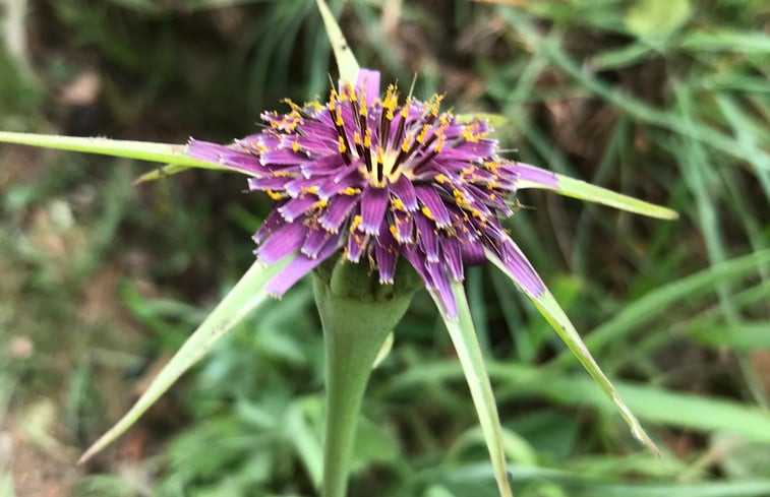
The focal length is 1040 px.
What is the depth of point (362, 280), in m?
0.134
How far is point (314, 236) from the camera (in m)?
0.132
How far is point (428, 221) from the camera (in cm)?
13.3
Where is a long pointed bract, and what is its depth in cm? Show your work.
Location: (197, 346)
Opposite edges: (83, 461), (289, 256)
Size in the image = sqrt((289 - 83)^2 + (461 - 256)^2) = 291 px
True size: about 3.5 cm
Distance from the camera = focal length * true size / size in the image = 1040 * 3.5 / 291 = 12.5 cm
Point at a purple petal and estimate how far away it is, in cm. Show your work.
Location: (297, 270)
Opposite edges: (265, 291), (336, 244)
Size in the image = sqrt((336 - 265)^2 + (291 - 244)^2) = 85 px
True size: about 1.0 cm
Distance from the camera = focal length * true size / size in the image = 1040 * 1.0 / 85 = 12.2 cm
